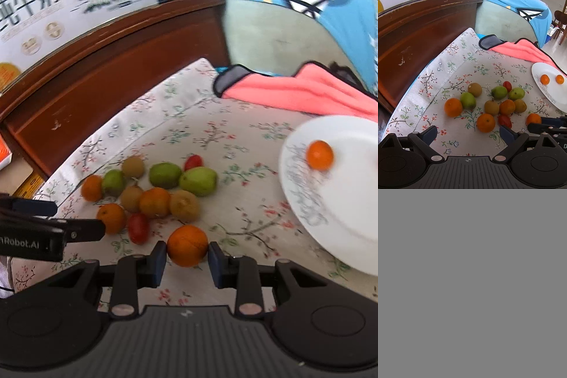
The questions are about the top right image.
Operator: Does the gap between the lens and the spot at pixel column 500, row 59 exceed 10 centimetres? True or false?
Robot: true
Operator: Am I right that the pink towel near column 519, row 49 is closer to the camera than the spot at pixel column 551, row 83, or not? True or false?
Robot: false
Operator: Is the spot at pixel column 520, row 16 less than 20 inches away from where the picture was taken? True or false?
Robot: true
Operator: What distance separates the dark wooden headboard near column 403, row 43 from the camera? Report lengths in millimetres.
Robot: about 145 millimetres
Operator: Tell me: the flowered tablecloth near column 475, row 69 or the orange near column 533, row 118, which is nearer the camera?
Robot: the orange
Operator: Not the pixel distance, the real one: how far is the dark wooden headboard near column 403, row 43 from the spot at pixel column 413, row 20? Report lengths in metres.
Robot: about 0.05 metres
